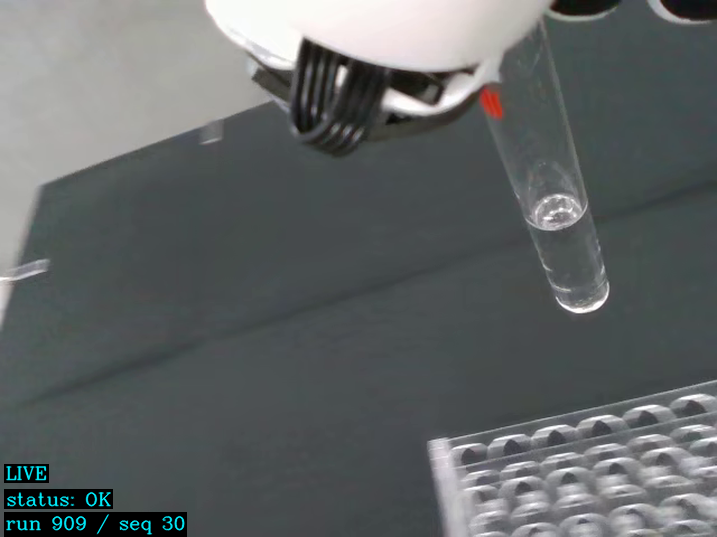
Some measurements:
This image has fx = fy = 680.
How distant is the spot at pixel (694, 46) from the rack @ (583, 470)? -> 17.2 inches
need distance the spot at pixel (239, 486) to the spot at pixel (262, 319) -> 5.8 inches
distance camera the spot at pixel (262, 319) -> 23.3 inches
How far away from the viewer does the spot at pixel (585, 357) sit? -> 18.6 inches
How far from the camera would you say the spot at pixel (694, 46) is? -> 25.2 inches
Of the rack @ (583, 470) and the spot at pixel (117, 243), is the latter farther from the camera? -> Yes
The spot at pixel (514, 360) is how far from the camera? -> 19.2 inches
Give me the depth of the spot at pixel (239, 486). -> 19.5 inches
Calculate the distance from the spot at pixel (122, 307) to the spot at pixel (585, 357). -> 16.8 inches
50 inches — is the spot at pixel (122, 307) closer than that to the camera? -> Yes
